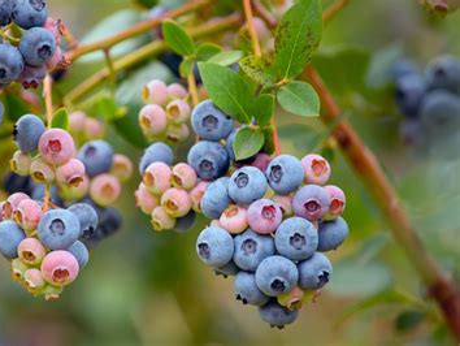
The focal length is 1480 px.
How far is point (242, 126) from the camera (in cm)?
51.9
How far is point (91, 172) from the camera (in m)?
0.601
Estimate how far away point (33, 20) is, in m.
0.502
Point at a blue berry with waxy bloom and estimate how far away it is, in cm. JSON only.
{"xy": [276, 276], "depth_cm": 48.7}
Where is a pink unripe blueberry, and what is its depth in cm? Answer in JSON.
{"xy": [56, 146], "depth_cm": 51.3}
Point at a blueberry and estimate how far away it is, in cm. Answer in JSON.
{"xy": [211, 121], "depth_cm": 52.2}
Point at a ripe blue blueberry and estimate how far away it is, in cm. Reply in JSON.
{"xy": [208, 160], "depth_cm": 51.4}
